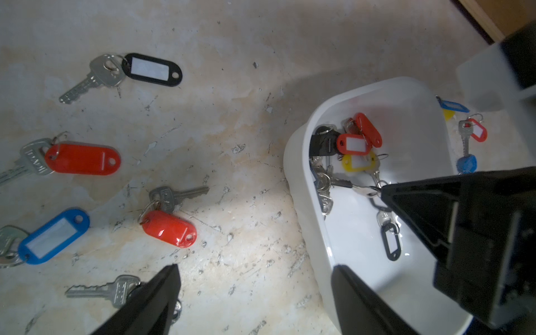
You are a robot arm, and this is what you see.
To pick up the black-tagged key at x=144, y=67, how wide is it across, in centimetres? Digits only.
2.2
